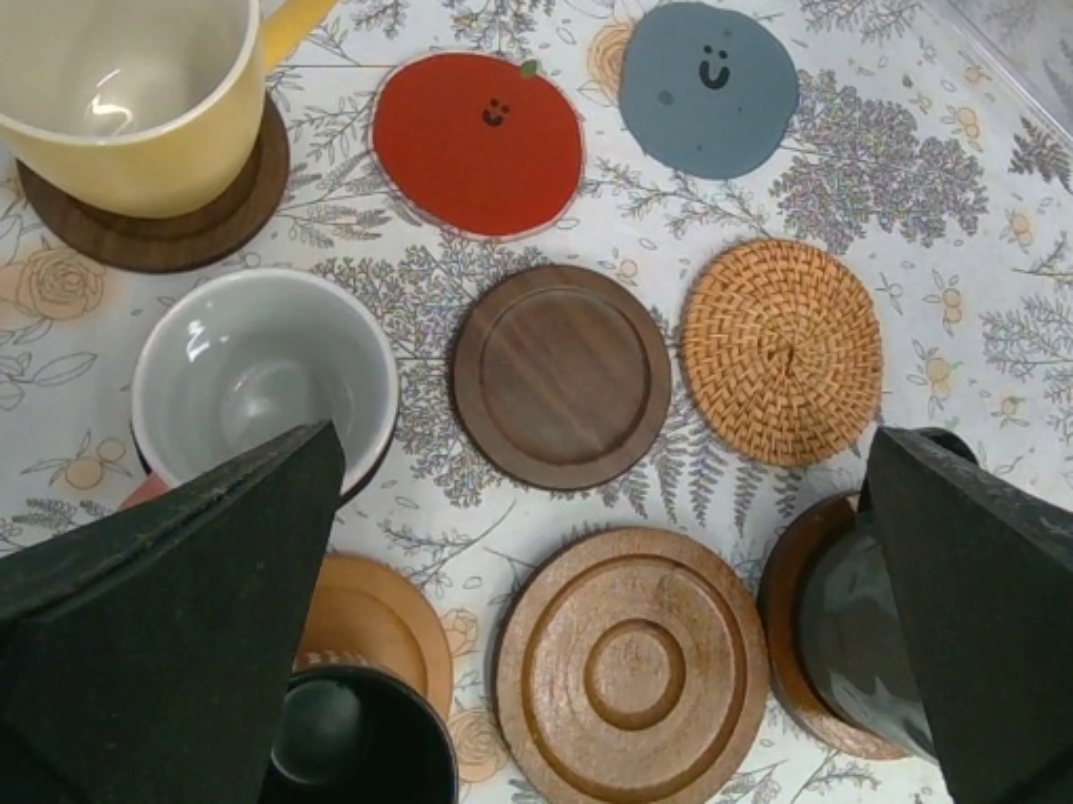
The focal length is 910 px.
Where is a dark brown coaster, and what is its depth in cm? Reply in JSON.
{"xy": [556, 367], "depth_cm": 35.8}
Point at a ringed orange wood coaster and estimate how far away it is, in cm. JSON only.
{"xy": [632, 645], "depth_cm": 34.9}
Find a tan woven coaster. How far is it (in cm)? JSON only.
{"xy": [779, 314], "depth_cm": 39.4}
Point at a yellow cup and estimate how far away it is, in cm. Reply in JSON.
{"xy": [93, 30], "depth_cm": 29.8}
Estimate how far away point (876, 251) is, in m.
0.423
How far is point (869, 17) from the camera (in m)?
0.446
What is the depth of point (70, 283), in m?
0.314
